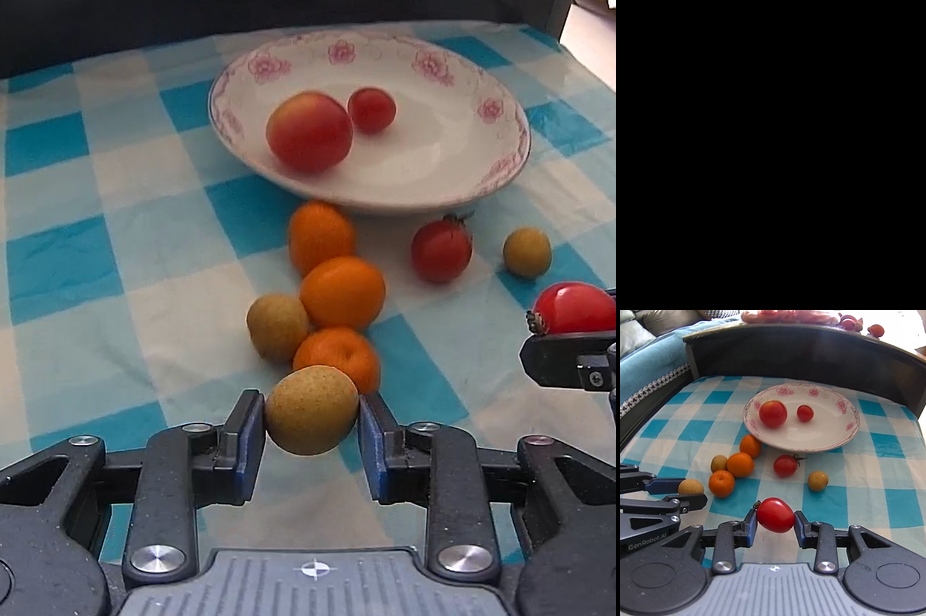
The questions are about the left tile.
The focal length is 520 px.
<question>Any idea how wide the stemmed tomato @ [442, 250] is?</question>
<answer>approximately 1.3 inches</answer>
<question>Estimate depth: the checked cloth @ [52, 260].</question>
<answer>approximately 9.1 inches</answer>
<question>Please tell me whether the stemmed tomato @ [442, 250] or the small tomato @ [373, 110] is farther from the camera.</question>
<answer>the small tomato</answer>
